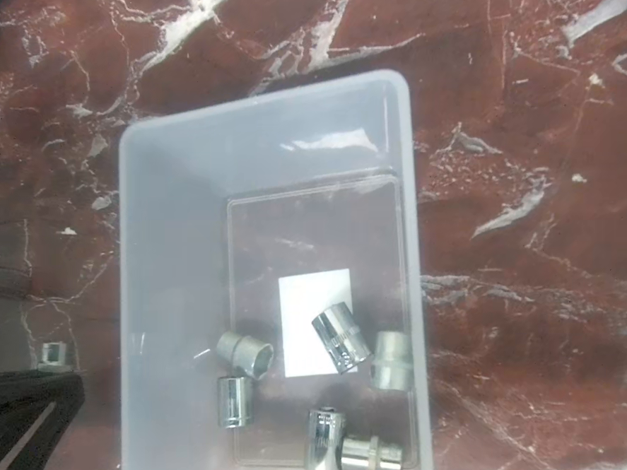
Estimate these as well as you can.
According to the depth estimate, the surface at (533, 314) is 8.0 inches from the camera.
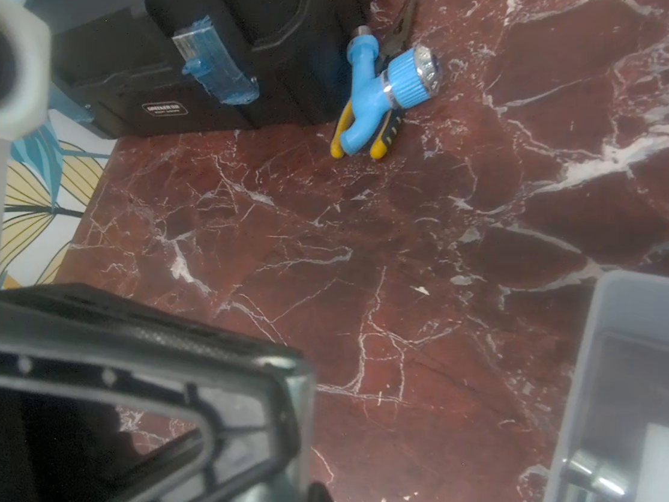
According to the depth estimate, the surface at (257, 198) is 16.0 inches from the camera.
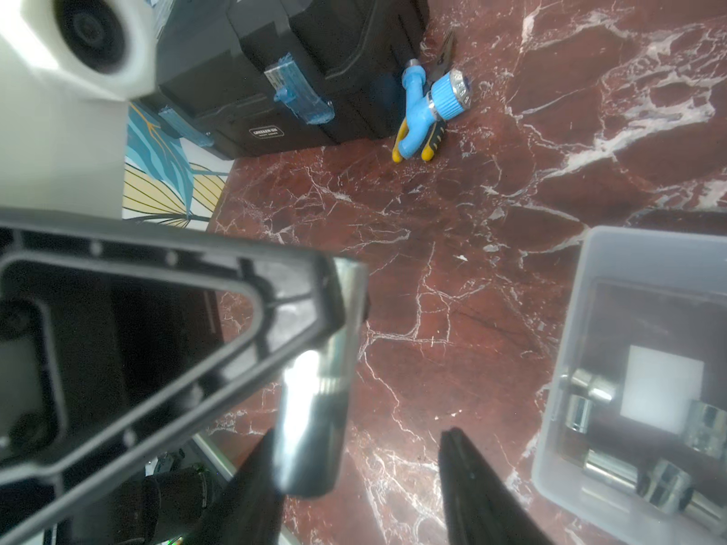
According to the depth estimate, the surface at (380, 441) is 11.4 inches from the camera.
